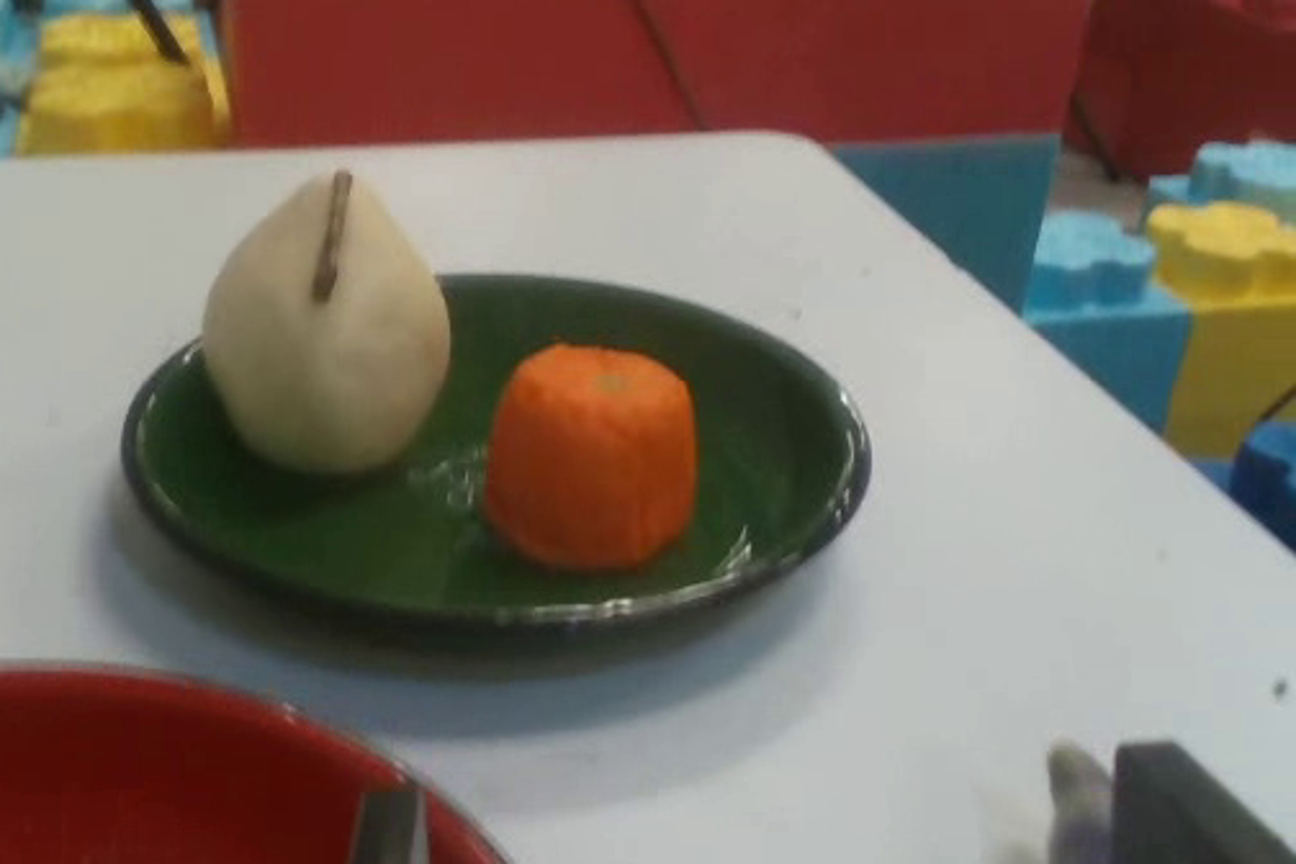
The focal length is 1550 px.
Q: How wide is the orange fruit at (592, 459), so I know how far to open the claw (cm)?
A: Approximately 6.1 centimeters.
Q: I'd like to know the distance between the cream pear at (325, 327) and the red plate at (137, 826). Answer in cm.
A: Approximately 17.0 centimeters.
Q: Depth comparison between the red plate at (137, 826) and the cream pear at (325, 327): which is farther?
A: The cream pear.
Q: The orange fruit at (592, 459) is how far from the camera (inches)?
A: Approximately 17.3 inches.
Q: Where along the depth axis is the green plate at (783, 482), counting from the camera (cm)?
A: Approximately 48.5 centimeters.
